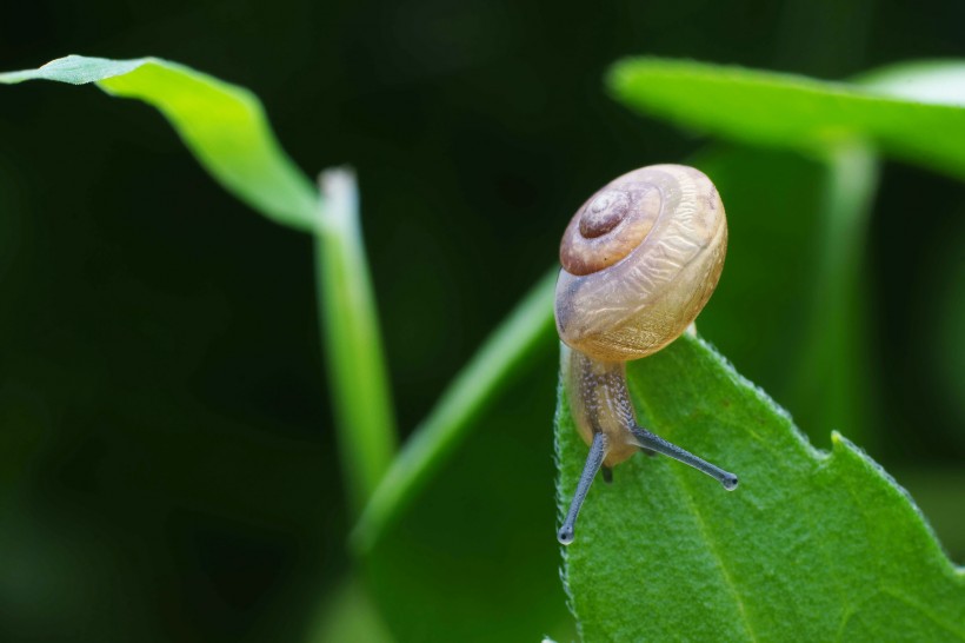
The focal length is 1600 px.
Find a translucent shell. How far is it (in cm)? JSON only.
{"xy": [640, 262], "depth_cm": 8.4}
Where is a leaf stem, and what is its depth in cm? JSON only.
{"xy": [351, 340], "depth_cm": 10.6}
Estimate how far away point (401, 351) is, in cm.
13.1
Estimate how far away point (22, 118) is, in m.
0.12
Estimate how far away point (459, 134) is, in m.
0.13
